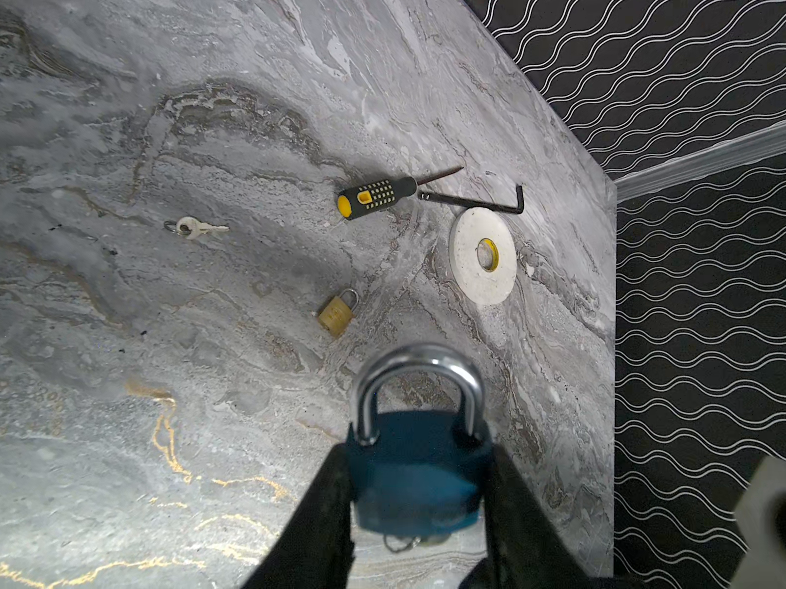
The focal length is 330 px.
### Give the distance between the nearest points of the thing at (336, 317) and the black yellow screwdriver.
59 mm

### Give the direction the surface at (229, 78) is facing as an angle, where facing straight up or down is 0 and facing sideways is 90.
0°

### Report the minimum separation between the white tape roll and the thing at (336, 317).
136 mm

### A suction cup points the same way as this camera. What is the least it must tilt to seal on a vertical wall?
56°

